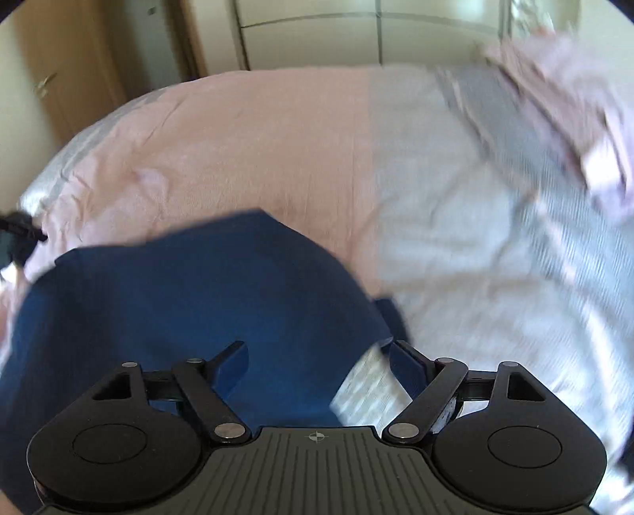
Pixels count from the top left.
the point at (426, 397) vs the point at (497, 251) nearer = point at (426, 397)
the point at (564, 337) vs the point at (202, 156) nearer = point at (564, 337)
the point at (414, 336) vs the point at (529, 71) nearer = point at (414, 336)
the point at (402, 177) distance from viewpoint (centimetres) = 42.0
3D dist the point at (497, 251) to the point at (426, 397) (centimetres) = 31.7
